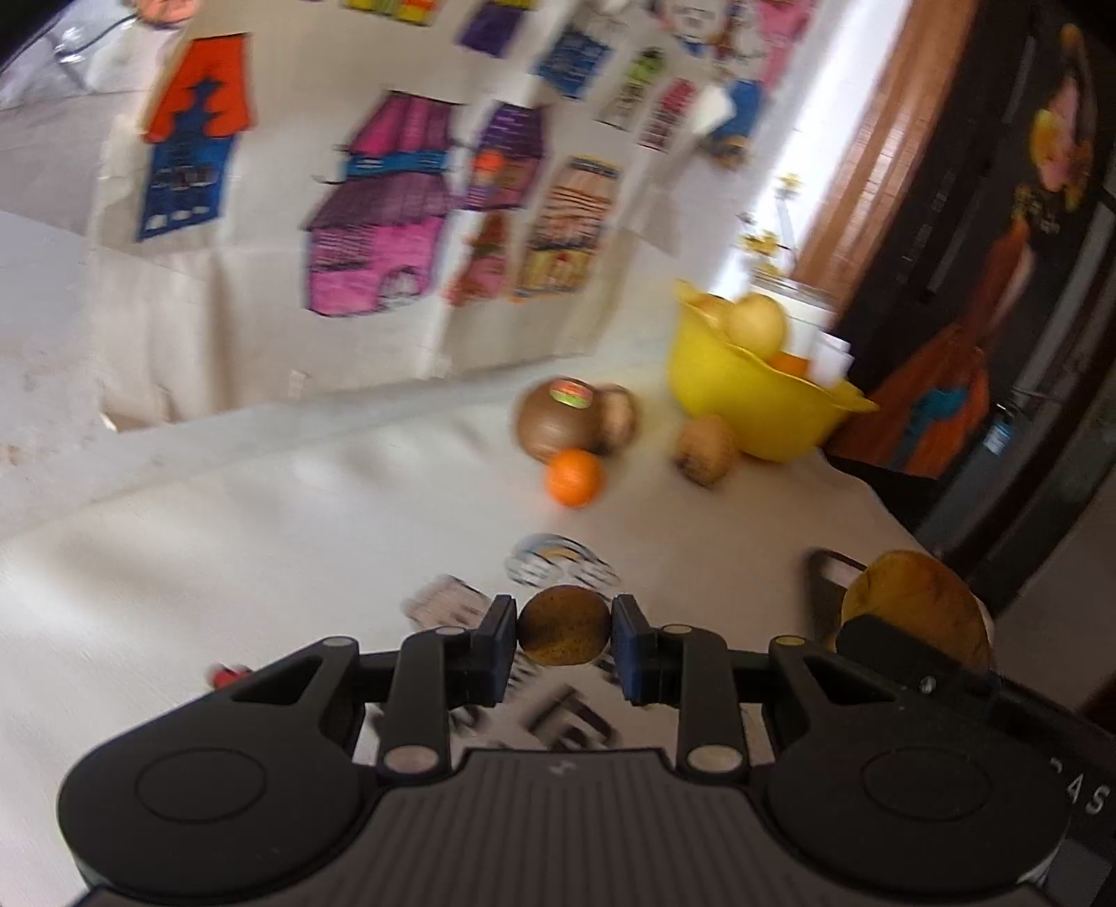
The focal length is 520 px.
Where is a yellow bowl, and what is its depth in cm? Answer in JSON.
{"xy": [780, 417], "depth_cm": 40.0}
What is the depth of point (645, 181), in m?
0.330
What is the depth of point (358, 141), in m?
0.169
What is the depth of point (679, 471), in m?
0.390
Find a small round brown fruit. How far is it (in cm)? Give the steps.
Pixel: (703, 455)
Opposite edges: (688, 479), (724, 420)
Apparent span = √((724 − 688)² + (479 − 420)²) = 69 px
Real span ≈ 5.2 cm
Distance from the camera = focal length × real span / apparent span = 520 × 5.2 / 69 = 39.2 cm
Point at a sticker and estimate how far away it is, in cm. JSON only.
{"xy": [377, 231], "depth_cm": 21.0}
